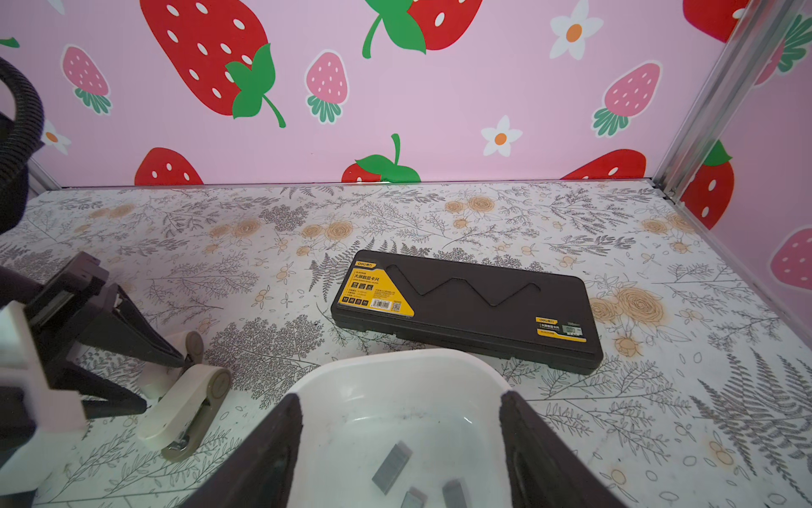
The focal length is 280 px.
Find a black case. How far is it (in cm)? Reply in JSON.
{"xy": [475, 308], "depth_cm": 27.4}
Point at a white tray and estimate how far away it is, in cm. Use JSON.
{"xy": [396, 356], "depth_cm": 20.4}
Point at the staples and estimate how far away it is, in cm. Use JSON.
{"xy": [392, 466], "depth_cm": 20.8}
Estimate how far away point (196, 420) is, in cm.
23.3
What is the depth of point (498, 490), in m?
0.192
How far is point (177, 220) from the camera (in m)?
0.463
